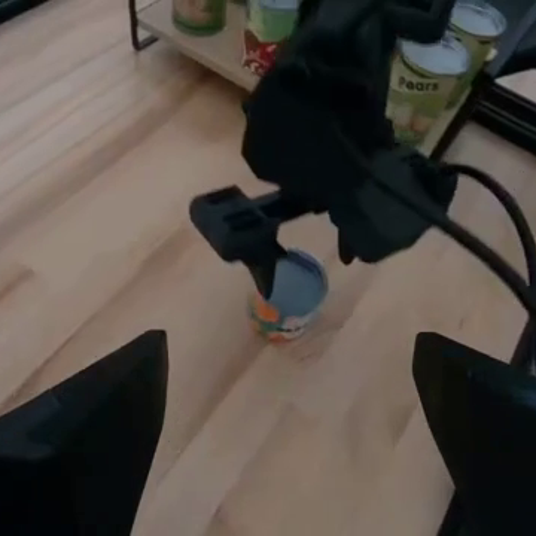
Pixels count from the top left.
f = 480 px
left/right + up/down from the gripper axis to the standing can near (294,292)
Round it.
2 centimeters to the right / 9 centimeters down.

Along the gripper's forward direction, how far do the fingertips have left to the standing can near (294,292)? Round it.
26 centimeters.

